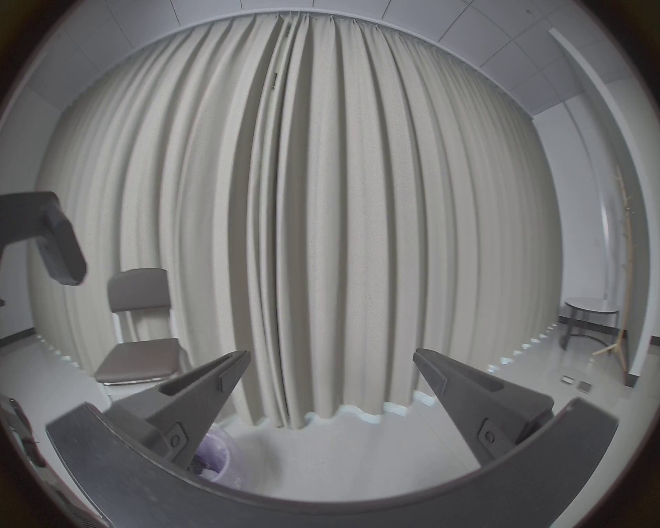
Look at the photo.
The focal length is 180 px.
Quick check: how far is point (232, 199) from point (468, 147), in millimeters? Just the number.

1358

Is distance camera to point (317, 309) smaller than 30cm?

no

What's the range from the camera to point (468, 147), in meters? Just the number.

0.814

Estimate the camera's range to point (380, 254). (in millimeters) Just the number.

731

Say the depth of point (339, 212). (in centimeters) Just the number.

73.8

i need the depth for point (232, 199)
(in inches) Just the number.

24.6

